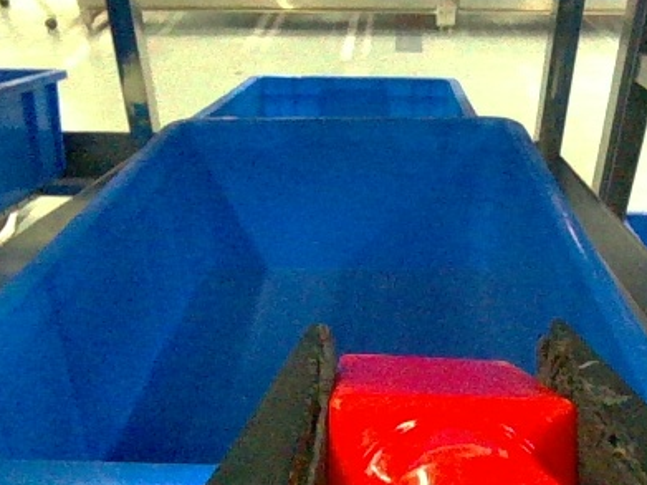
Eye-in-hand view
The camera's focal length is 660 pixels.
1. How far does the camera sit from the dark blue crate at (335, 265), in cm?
69.3 cm
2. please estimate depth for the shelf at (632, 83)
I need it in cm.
92.3 cm
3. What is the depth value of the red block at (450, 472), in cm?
7.1 cm
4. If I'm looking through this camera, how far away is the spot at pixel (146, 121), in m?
1.100 m
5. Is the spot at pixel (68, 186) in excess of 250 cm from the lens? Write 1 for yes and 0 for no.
0
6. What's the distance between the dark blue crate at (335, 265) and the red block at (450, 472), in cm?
62.3 cm
